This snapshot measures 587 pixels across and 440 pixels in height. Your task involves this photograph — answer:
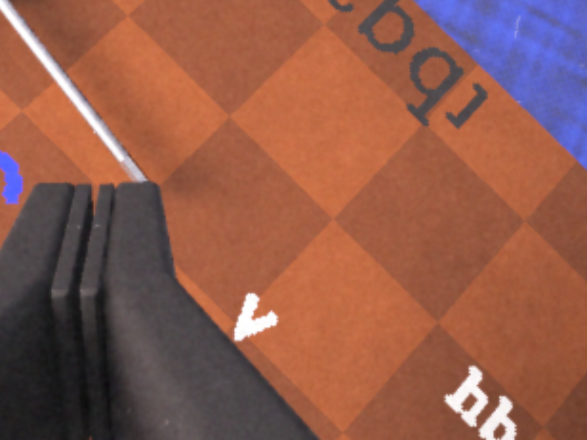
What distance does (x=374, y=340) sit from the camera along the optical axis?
0.201 metres

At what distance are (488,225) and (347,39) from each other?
0.191ft

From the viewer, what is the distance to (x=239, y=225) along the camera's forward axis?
197 mm

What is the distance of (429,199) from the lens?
211mm

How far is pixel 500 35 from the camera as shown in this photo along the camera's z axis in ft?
0.733

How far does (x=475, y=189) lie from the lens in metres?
0.215

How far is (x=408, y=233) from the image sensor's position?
0.208m

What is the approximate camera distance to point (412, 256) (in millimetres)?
207

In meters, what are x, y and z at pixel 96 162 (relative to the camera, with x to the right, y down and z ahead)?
(-0.046, -0.013, 0.189)

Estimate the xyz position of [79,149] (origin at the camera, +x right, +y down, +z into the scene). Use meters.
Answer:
(-0.050, -0.016, 0.189)

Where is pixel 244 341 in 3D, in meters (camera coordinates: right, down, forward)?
(-0.011, 0.028, 0.193)

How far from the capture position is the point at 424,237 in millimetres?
209

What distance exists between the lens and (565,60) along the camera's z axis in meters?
0.227
